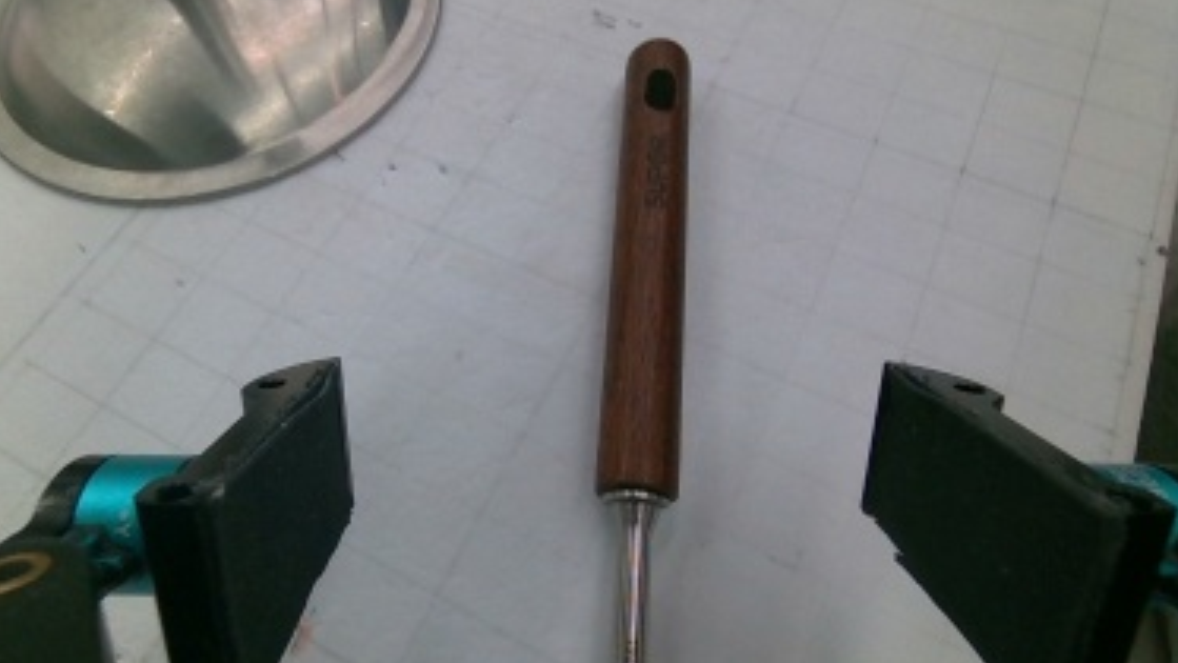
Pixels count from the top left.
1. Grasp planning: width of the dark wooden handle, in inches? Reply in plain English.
Approximately 0.6 inches.
